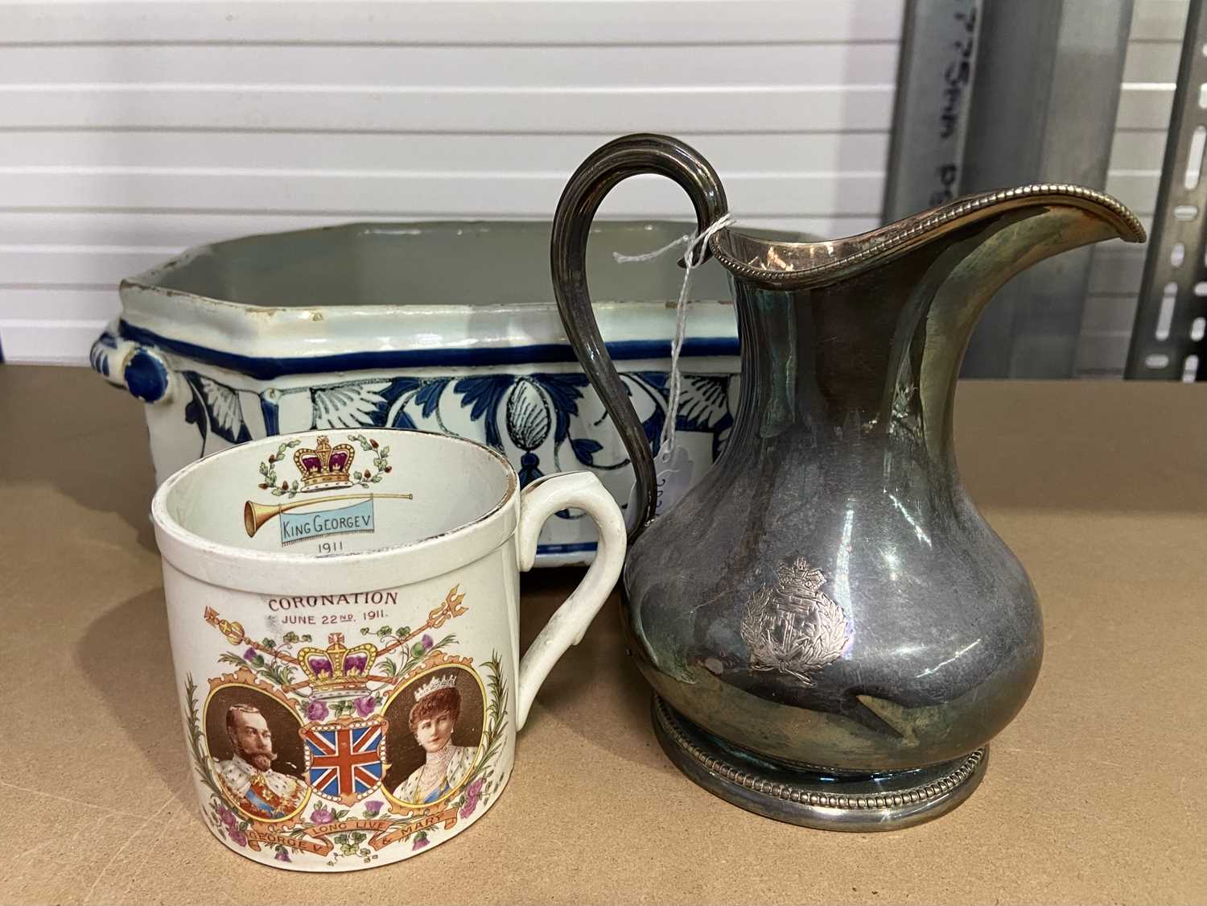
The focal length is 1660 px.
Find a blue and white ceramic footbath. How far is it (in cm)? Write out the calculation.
Location: (420, 348)
Edge pixels: (101, 338), (734, 362)
Size in pixels = √((734 − 101)² + (362 − 338)²) = 633 px
Actual size ≈ 19.0 cm
Distance from the camera = focal length × actual size ÷ size in pixels = 1660 × 19.0 ÷ 633 = 49.8 cm
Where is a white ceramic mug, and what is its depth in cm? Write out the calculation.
Location: (361, 635)
Edge pixels: (253, 857), (455, 440)
Size in pixels = √((455 − 253)² + (857 − 440)²) = 463 px
Actual size ≈ 10.8 cm
Distance from the camera = focal length × actual size ÷ size in pixels = 1660 × 10.8 ÷ 463 = 38.7 cm
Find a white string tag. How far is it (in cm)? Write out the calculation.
Location: (668, 448)
Edge pixels: (661, 514), (685, 236)
Size in pixels = √((685 − 661)² + (514 − 236)²) = 279 px
Actual size ≈ 8.4 cm
Distance from the camera = focal length × actual size ÷ size in pixels = 1660 × 8.4 ÷ 279 = 50.0 cm
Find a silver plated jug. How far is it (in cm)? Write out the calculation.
Location: (832, 507)
Edge pixels: (827, 826), (832, 242)
Size in pixels = √((832 − 827)² + (826 − 242)²) = 584 px
Actual size ≈ 13.9 cm
Distance from the camera = focal length × actual size ÷ size in pixels = 1660 × 13.9 ÷ 584 = 39.5 cm
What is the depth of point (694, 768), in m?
0.429
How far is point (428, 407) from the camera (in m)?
0.490
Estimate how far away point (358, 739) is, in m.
0.379
